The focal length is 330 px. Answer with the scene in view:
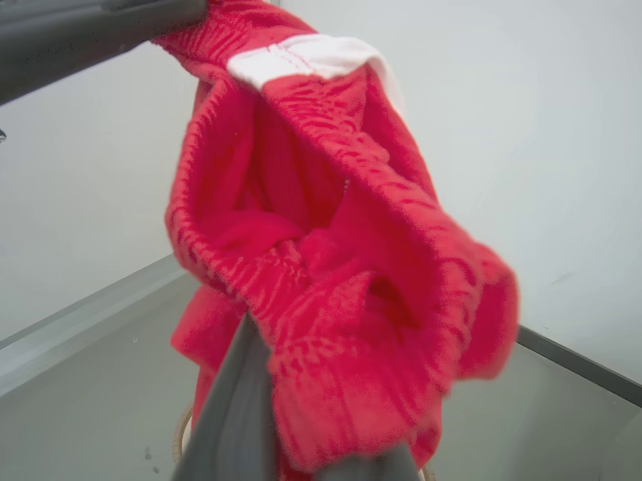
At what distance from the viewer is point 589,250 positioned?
2.047ft

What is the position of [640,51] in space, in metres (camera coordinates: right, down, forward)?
(0.439, -0.260, 0.487)

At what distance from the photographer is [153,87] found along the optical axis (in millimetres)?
673

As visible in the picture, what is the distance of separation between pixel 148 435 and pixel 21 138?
56.5 centimetres

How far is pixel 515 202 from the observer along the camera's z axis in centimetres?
66.6

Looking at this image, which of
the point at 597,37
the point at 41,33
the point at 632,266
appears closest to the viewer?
the point at 41,33

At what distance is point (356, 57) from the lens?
108 mm

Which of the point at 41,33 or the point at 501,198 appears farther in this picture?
the point at 501,198

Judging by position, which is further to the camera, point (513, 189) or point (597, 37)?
point (513, 189)

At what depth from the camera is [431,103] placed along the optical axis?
685 millimetres

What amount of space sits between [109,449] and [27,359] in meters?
0.298

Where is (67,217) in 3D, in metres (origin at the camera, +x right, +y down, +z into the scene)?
(-0.525, -0.048, 0.633)

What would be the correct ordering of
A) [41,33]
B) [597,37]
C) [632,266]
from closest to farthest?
[41,33] < [597,37] < [632,266]

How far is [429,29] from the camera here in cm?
63.4

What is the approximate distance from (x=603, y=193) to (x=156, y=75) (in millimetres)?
849

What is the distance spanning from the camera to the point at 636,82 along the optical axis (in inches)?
19.77

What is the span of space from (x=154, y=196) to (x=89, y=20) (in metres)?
0.763

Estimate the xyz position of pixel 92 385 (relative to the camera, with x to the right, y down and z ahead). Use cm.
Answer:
(-44.2, 28.5, 59.7)

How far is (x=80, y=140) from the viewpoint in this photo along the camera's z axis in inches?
23.46

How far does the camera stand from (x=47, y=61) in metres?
0.095

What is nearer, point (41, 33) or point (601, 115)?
point (41, 33)

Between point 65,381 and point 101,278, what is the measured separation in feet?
0.800

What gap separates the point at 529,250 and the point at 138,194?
32.87 inches
